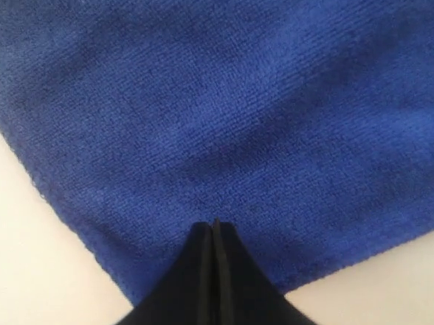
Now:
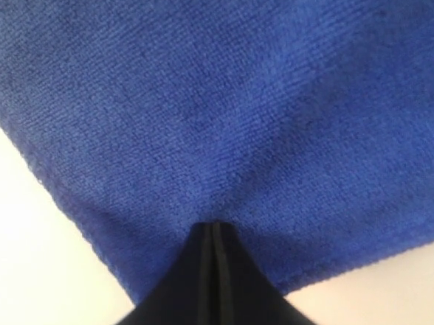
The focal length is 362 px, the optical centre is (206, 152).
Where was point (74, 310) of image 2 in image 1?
out of view
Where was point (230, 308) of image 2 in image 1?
on the gripper
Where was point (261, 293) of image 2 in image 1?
on the gripper
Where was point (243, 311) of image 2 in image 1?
on the gripper
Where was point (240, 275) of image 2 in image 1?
on the gripper
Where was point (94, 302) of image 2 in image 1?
out of view
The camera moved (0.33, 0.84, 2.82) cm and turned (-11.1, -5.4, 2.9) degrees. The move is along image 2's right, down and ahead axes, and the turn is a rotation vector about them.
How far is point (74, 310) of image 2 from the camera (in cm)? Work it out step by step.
Match in image 1: out of view, so can't triangulate
Depth ≈ 14.0 cm
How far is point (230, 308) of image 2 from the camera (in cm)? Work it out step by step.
Match in image 1: it moves with the camera, so can't triangulate
Depth ≈ 7.1 cm
